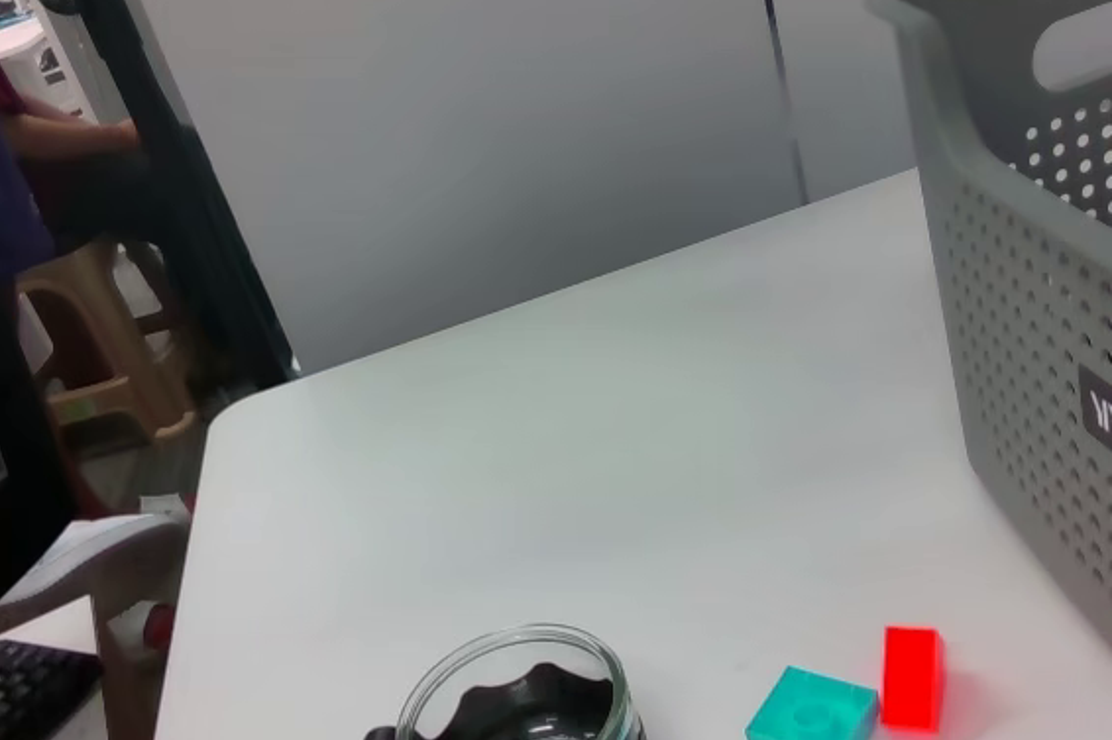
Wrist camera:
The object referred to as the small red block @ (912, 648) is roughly three centimetres long.
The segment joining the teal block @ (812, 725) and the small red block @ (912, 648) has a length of four centimetres.
